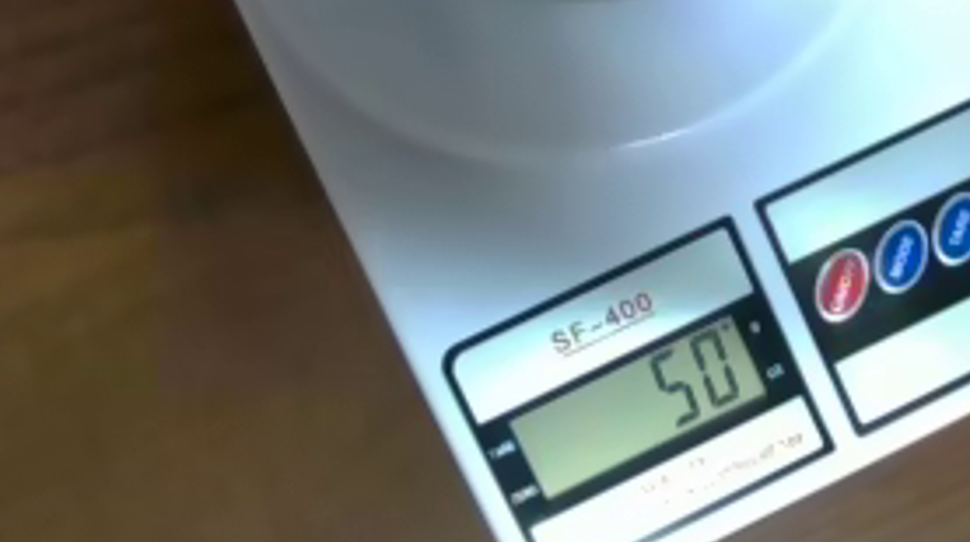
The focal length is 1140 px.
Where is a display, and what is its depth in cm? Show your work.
Location: (681, 386)
Opposite edges: (528, 457), (748, 355)
Size in the image = sqrt((748 - 528)**2 + (457 - 355)**2) = 242 px
True size ~ 5.1 cm
Distance from the camera = focal length * true size / size in the image = 1140 * 5.1 / 242 = 24.0 cm
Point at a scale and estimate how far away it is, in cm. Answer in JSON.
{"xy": [719, 197], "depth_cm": 23.9}
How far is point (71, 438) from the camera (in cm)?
24.9
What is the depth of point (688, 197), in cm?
23.8
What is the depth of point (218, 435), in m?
0.252
